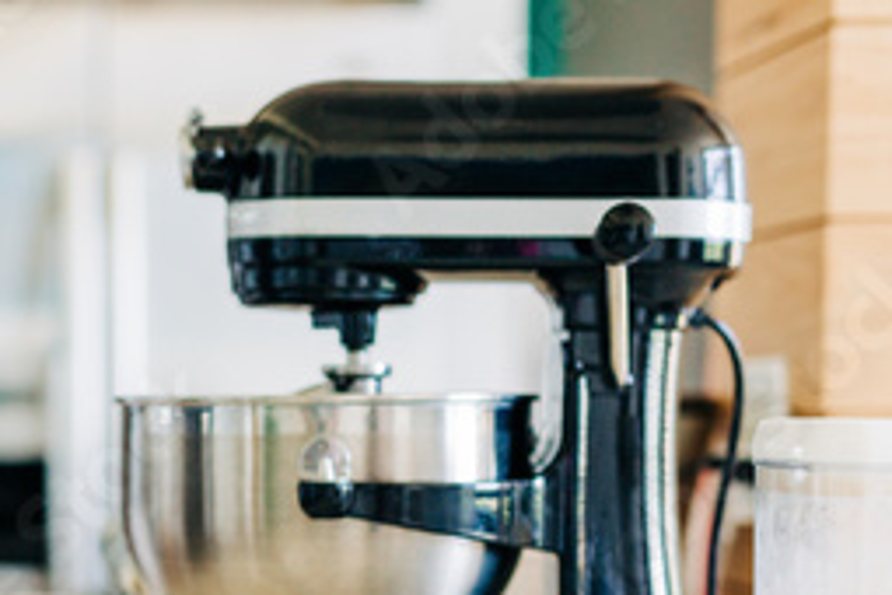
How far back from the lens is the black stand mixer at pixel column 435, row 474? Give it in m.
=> approx. 1.75 m
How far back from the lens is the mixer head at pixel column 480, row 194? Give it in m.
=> approx. 1.76 m
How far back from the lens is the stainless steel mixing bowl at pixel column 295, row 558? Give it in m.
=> approx. 1.76 m
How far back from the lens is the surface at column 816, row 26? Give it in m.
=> approx. 1.97 m
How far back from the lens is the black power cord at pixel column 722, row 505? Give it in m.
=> approx. 1.79 m
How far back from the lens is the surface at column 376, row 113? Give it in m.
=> approx. 1.77 m
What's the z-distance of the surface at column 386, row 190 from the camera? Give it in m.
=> approx. 1.77 m
